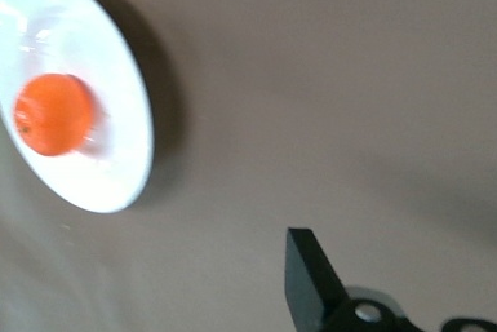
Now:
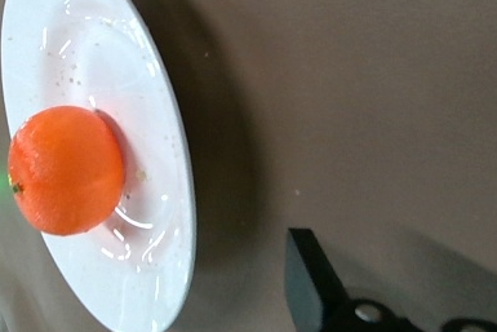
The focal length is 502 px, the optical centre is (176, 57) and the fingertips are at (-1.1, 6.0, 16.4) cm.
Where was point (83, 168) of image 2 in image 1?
[69, 113]
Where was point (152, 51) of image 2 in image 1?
[122, 43]
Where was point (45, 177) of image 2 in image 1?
[47, 120]
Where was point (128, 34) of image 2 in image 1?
[97, 28]
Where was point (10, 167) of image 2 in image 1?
[14, 116]
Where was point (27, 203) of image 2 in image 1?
[33, 138]
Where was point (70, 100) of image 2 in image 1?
[46, 67]
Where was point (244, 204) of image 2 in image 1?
[174, 127]
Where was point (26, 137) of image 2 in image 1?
[27, 96]
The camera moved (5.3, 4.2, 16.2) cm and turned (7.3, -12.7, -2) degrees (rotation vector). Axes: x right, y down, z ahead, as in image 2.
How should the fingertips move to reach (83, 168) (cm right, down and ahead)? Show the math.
Same point in image 1: (69, 113)
Lens distortion: small
With the camera's turn undone = (69, 113) rotated by (-7.3, 12.7, 2) degrees = (178, 175)
Disparity in x = 178 - 83 = 95 px
Pixels from centre = 178 - 176 = 2 px
Depth = (focal length * move right - pixels from centre * move ahead) / disparity = (502 * 5.3 - 2 * 16.2) / 95 = (2660.6 - 32.4) / 95 = 2628.2 / 95 = 27.7 cm
Right of the camera = (x - centre x) * depth / focal length = (83 - 176) * 27.7 / 502 = -5.1 cm
Down from the camera = (y - centre y) * depth / focal length = (168 - 57) * 27.7 / 502 = 6.1 cm
From the fingertips = (right, down, depth) - fingertips = (-5.1, 6.1, 27.7) - (-1.1, 6.0, 16.4) = (-4.0, 0.1, 11.3) cm
Between the fingers? no
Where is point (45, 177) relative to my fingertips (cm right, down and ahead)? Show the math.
Same point in image 1: (47, 120)
Lens distortion: small
With the camera's turn undone = (47, 120) rotated by (-7.3, 12.7, 2) degrees = (156, 181)
Disparity in x = 156 - 45 = 111 px
Pixels from centre = 156 - 176 = -20 px
Depth = (focal length * move right - pixels from centre * move ahead) / disparity = (502 * 5.3 - (-20) * 16.2) / 111 = (2660.6 - (-324)) / 111 = 2984.6 / 111 = 26.9 cm
Right of the camera = (x - centre x) * depth / focal length = (45 - 176) * 26.9 / 502 = -7.0 cm
Down from the camera = (y - centre y) * depth / focal length = (177 - 57) * 26.9 / 502 = 6.4 cm
From the fingertips = (right, down, depth) - fingertips = (-7.0, 6.4, 26.9) - (-1.1, 6.0, 16.4) = (-5.9, 0.4, 10.5) cm
Between the fingers? no
